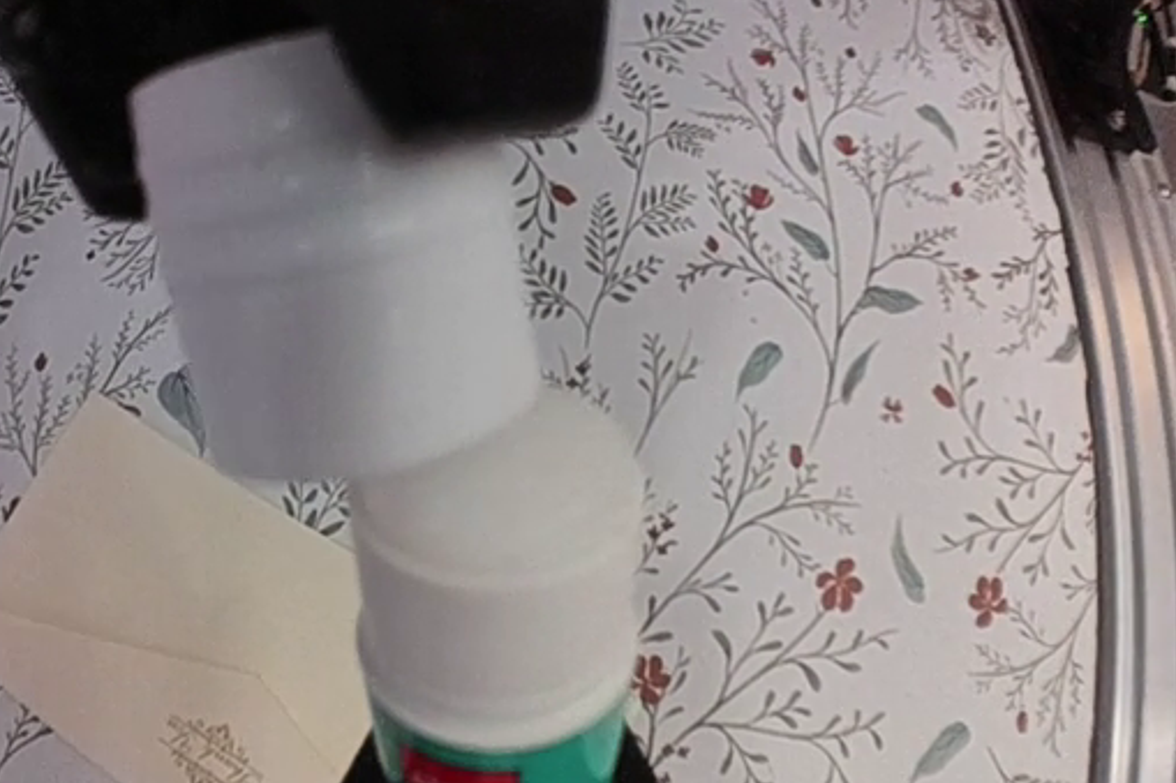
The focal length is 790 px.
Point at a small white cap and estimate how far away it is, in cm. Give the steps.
Pixel: (345, 276)
Opposite edges: (295, 39), (389, 472)
Size in the image = sqrt((389 - 295)**2 + (472 - 39)**2) = 443 px
Real size ~ 2.0 cm
Distance from the camera = focal length * real size / size in the image = 790 * 2.0 / 443 = 3.6 cm
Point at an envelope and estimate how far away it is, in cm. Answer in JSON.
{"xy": [169, 622], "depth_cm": 23.2}
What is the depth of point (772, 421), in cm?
26.5
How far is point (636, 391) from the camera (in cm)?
26.9
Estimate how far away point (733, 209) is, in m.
0.300
